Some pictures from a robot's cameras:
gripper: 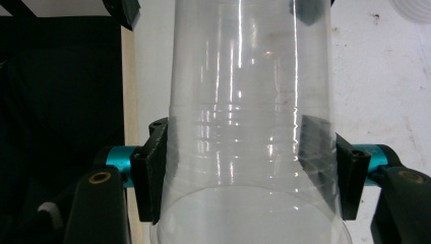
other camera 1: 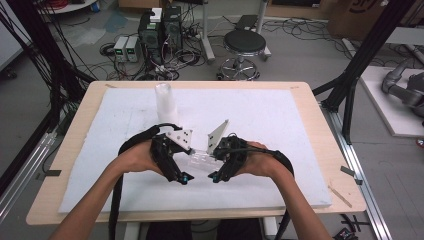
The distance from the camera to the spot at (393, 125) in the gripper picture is 0.214 m.
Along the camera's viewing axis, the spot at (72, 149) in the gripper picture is 0.336 m out.
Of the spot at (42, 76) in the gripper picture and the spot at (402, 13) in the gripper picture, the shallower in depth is the spot at (402, 13) in the gripper picture.
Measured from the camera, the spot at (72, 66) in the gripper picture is 0.344 m away.
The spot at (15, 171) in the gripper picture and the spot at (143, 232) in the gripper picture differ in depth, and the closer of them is the spot at (143, 232) in the gripper picture.
